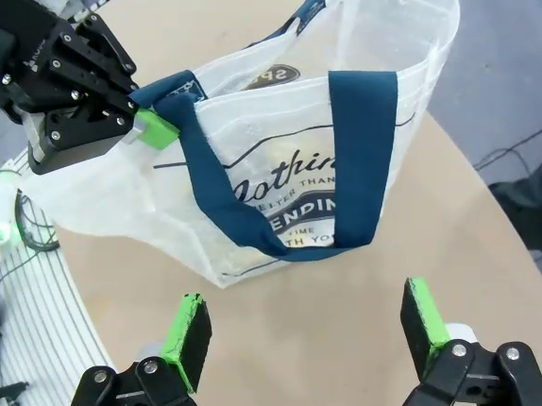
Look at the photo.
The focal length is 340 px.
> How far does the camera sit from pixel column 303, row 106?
188 mm
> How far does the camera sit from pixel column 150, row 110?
193 mm
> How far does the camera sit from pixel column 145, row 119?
188 mm
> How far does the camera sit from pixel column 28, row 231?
655 mm
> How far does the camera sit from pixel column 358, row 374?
391 mm
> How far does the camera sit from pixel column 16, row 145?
1611 mm
